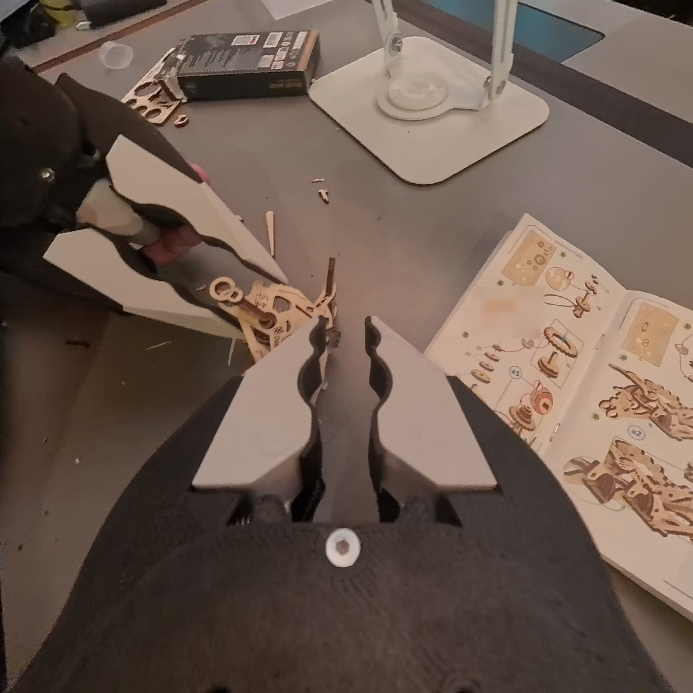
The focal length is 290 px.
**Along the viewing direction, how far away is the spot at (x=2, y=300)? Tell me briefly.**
Looks like 26.7 centimetres.

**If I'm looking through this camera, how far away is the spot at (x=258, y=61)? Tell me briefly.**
33.5 centimetres.

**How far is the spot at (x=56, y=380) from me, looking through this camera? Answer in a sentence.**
The spot at (x=56, y=380) sits about 22.7 centimetres away.

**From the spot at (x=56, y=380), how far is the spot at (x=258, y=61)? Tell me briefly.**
Close to 39.2 centimetres.

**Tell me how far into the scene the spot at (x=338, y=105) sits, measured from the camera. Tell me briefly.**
About 32.3 centimetres from the camera.

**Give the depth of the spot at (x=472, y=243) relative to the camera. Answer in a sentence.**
It's about 23.4 centimetres away.

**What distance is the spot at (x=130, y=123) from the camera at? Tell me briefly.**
14.0 centimetres or so.

